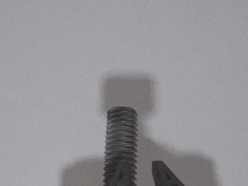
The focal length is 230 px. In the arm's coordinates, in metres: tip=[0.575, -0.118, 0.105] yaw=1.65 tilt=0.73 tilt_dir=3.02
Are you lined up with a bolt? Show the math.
Bolt: at (121, 143)
Spot straight below the gripper: (130, 173)
Offset right in the picture ≈ -0.005 m
Offset up in the picture ≈ 0.016 m
Picture right, in the arm's axes = (cos(yaw), sin(yaw)) = (cos(1.65), sin(1.65)) = (-0.079, 0.997)
Picture up, in the arm's axes = (-sin(yaw), cos(yaw)) = (-0.997, -0.079)
Move = offset right * picture right + offset up * picture up = -0.005 * (-0.079, 0.997) + 0.016 * (-0.997, -0.079) = (-0.016, -0.006) m
Target = tip + move = (0.575, -0.118) + (-0.016, -0.006) = (0.559, -0.124) m
Length of the move = sqrt((-0.016)^2 + (-0.006)^2) = 0.017 m
Lined up (within 0.02 m)? 0.017 < 0.02, so yes
